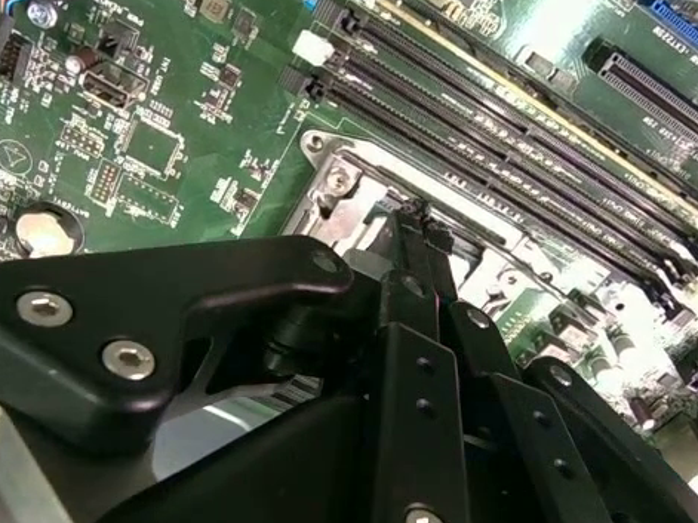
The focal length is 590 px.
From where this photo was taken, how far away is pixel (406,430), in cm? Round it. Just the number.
8
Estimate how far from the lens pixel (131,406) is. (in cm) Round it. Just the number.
7
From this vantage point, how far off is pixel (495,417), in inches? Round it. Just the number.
4
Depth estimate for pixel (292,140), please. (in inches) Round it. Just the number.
8
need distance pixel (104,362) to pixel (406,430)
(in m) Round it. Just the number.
0.04
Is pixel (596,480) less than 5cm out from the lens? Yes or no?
no
